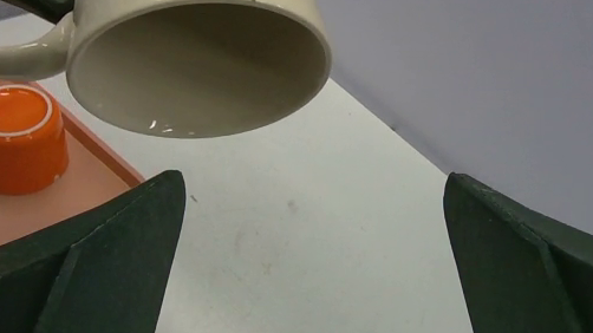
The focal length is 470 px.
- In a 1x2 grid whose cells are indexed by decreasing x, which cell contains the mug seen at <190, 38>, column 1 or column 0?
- Column 1.
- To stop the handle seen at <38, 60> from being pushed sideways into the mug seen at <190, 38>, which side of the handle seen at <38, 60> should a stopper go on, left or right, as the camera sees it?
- Right.
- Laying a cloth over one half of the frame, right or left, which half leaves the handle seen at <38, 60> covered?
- Left.
